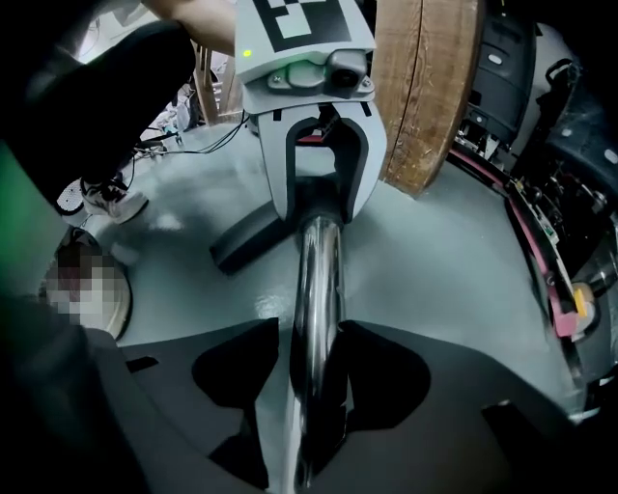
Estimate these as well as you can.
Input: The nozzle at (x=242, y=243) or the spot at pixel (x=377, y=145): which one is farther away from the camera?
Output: The nozzle at (x=242, y=243)
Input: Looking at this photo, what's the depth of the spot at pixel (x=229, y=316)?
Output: Roughly 131 mm
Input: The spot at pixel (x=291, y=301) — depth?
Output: Roughly 142 mm
